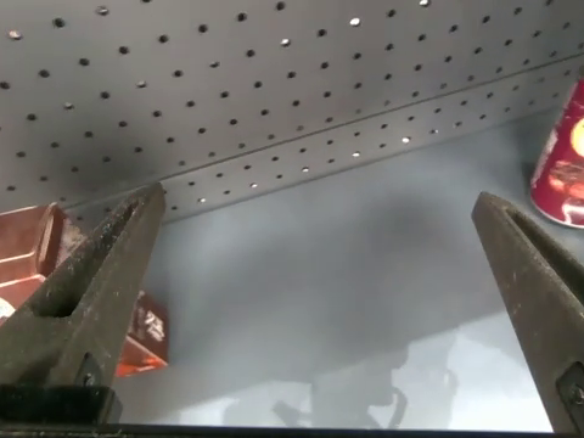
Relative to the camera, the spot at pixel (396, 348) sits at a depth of 28.1 cm.
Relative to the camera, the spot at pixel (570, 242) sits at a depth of 31.2 cm.
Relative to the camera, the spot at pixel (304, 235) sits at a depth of 34.3 cm.
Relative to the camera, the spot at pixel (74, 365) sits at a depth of 7.1 cm.
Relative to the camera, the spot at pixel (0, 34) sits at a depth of 20.9 cm.
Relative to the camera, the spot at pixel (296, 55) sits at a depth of 26.8 cm.
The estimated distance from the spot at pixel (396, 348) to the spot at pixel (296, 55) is 21.4 cm.
